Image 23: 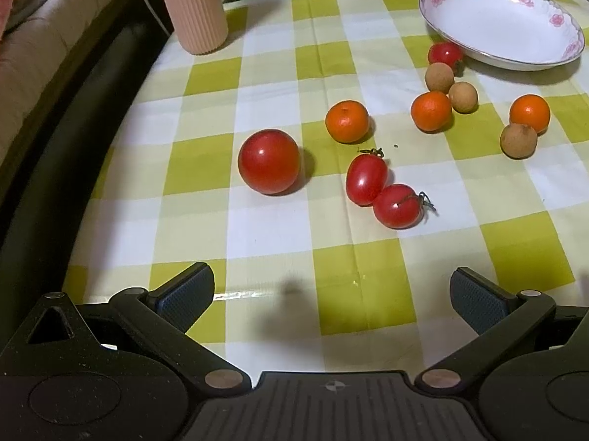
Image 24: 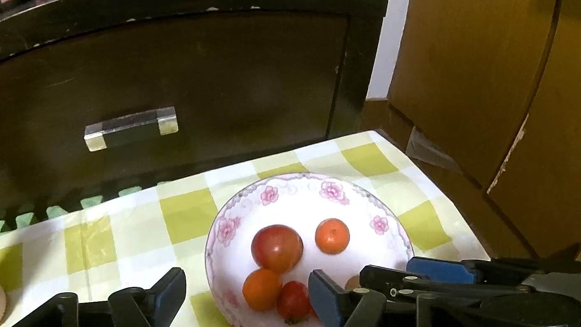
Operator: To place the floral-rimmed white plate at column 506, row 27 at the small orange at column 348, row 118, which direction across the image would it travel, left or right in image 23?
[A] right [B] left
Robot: B
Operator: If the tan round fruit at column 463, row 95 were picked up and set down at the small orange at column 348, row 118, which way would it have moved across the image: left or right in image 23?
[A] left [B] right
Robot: A
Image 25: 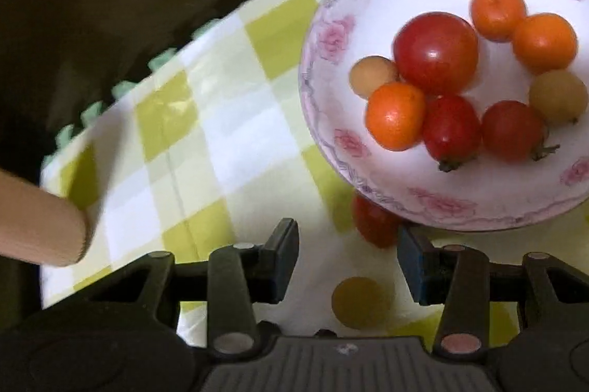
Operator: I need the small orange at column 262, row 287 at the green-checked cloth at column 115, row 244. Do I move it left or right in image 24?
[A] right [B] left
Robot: B
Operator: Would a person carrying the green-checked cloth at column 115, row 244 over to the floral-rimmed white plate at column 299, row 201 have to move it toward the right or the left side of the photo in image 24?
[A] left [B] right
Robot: B
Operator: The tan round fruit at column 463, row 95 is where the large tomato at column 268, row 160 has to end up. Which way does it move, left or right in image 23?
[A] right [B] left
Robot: A
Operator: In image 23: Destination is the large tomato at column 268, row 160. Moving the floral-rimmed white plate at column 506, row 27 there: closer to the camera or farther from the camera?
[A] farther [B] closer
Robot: B
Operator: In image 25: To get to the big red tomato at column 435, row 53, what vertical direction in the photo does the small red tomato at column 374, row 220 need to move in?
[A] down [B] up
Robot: B
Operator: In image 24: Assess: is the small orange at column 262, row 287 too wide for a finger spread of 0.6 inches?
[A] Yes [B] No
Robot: A
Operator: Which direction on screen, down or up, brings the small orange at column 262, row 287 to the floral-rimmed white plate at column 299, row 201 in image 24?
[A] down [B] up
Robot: B
